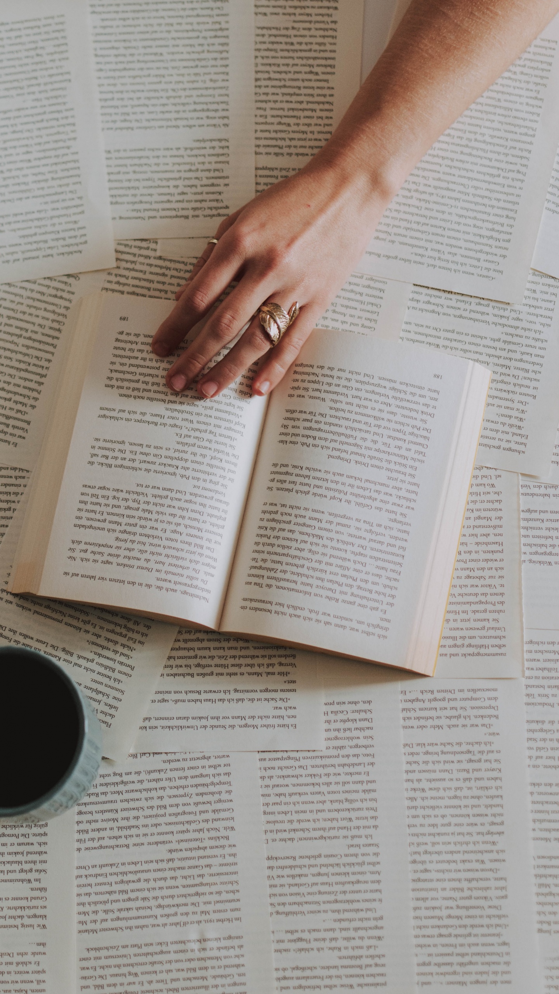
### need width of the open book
That'd be about 23.5 centimeters.

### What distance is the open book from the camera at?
It's roughly 54.6 centimeters from the lens.

